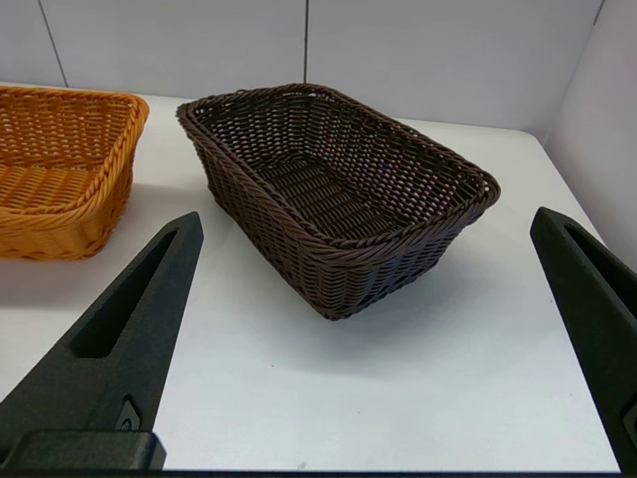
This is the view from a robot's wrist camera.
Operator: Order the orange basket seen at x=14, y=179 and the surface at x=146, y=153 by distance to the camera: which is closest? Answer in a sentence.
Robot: Checking the orange basket seen at x=14, y=179 against the surface at x=146, y=153, the one with less depth is the orange basket seen at x=14, y=179.
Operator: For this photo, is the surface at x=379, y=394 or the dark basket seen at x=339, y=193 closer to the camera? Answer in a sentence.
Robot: When the surface at x=379, y=394 and the dark basket seen at x=339, y=193 are compared by distance to the camera, the closer is the surface at x=379, y=394.
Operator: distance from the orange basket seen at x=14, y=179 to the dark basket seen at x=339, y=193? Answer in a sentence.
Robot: The direct distance between the orange basket seen at x=14, y=179 and the dark basket seen at x=339, y=193 works out to 39.1 centimetres.
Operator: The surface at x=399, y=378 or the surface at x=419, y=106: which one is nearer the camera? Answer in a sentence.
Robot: In this photo, of the surface at x=399, y=378 and the surface at x=419, y=106, the one closer to the camera is the surface at x=399, y=378.
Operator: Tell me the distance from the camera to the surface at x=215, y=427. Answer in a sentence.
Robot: The z-distance from the camera to the surface at x=215, y=427 is 28.8 centimetres.
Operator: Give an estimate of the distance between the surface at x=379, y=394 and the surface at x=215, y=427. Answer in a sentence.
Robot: The vector from the surface at x=379, y=394 to the surface at x=215, y=427 has a length of 12.5 centimetres.
